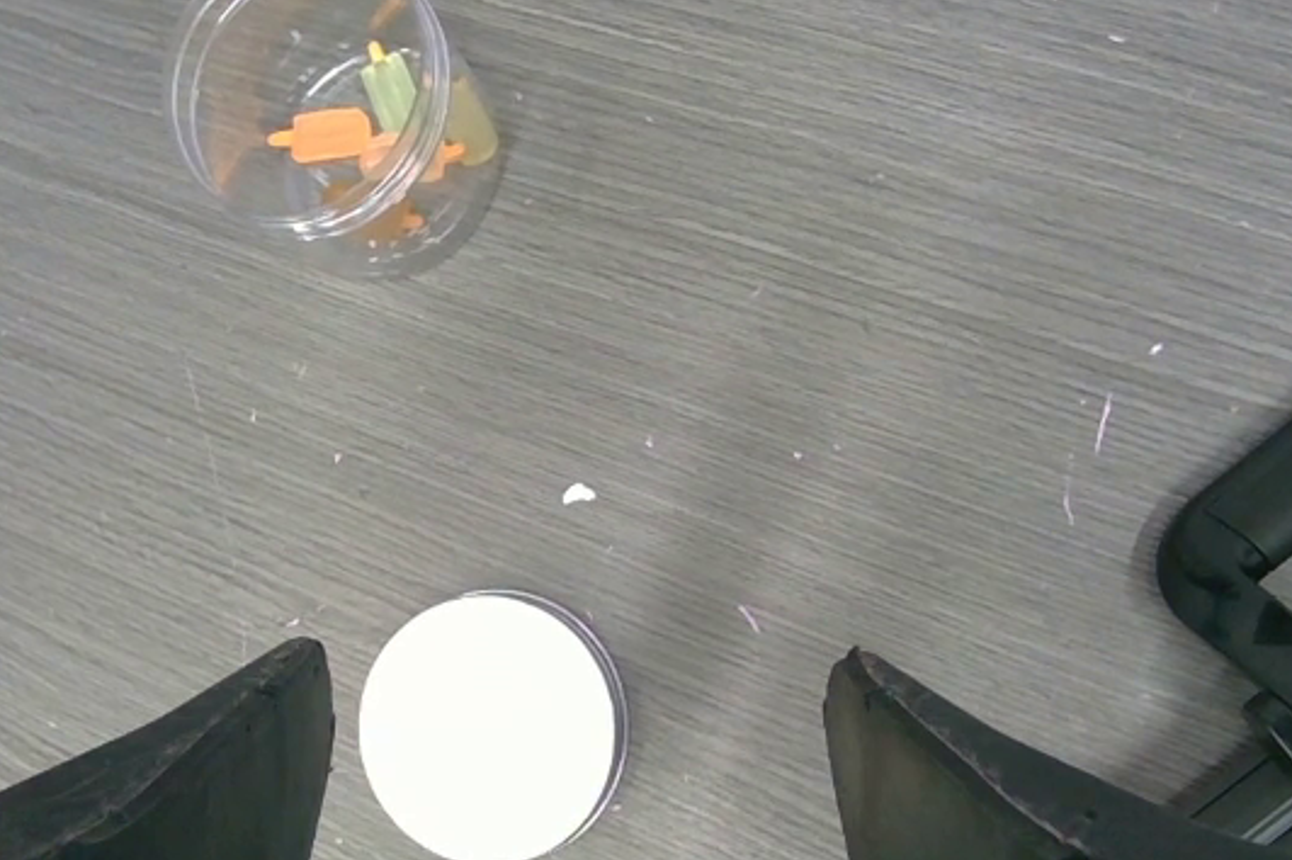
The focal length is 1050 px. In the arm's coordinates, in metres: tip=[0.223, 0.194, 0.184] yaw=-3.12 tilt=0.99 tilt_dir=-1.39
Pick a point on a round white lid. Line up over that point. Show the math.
Round white lid: at (491, 705)
Where the gripper would land: (715, 665)
Offset right in the picture ~ -0.066 m
Offset up in the picture ~ -0.013 m
Picture right, in the arm's axes = (cos(yaw), sin(yaw)) = (cos(-3.12), sin(-3.12)) = (-1.000, -0.022)
Picture up, in the arm's axes = (-sin(yaw), cos(yaw)) = (0.022, -1.000)
Move = offset right * picture right + offset up * picture up = -0.066 * (-1.000, -0.022) + (-0.013) * (0.022, -1.000) = (0.066, 0.014) m
Target = tip + move = (0.223, 0.194) + (0.066, 0.014) = (0.289, 0.208) m
Distance to move = sqrt(0.066**2 + 0.014**2) = 0.067 m
Lined up already (within 0.02 m)? 0.067 >= 0.02, so no
